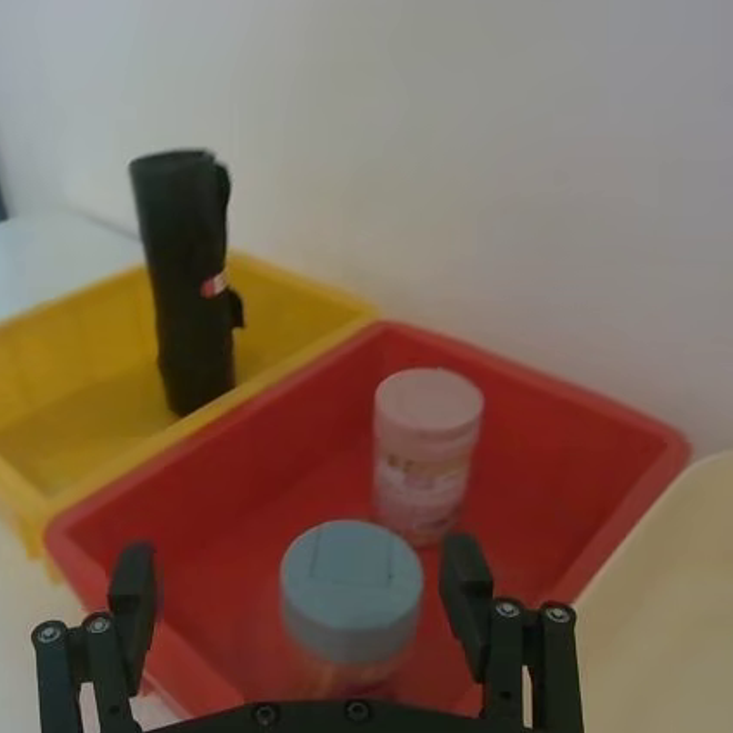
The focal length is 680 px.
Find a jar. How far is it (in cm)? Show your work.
Position in the image: (350, 578)
Edges: (282, 609), (419, 609)
Apparent size = 419 - 282 = 137 px
Physical size ≈ 4.5 cm
Depth = focal length * physical size / apparent size = 680 * 4.5 / 137 = 22.3 cm
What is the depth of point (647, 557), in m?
0.283
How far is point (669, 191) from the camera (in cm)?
32.8
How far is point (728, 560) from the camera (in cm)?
31.3
